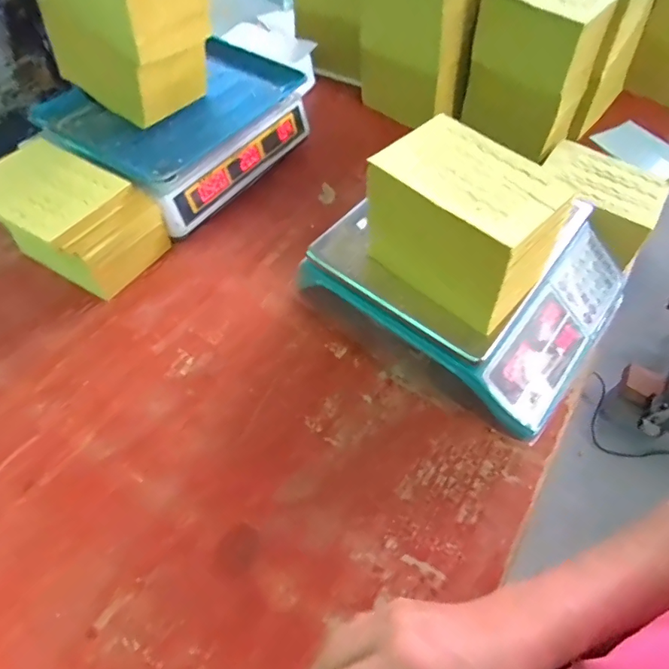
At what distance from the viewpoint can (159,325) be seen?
0.566 meters

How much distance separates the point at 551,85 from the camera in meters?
0.648

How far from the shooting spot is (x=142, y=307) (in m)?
0.577

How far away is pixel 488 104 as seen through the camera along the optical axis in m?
0.746

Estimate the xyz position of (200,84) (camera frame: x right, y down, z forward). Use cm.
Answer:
(-18.9, -35.3, 65.3)

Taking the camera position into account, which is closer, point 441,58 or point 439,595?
point 439,595

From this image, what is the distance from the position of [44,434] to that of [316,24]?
2.583ft

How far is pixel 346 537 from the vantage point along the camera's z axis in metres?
0.444

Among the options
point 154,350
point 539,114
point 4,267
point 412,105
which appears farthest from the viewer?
point 412,105

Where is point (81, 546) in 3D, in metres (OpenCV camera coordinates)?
(-0.236, 0.199, 0.427)

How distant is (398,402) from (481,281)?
0.178m

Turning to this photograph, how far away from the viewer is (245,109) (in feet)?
2.167

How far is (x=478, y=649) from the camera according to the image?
26.4 centimetres

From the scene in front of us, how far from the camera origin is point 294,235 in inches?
26.00

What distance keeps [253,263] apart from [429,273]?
0.870 feet

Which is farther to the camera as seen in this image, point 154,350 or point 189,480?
point 154,350

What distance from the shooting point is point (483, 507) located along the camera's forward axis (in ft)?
1.518

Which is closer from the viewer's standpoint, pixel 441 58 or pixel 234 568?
pixel 234 568

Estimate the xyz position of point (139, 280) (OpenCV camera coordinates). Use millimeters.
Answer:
(-253, -70, 598)

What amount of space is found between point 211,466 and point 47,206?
345 mm

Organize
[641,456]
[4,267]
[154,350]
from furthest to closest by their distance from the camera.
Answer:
1. [641,456]
2. [4,267]
3. [154,350]

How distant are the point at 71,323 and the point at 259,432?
0.894 feet

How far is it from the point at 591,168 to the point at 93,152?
2.163ft
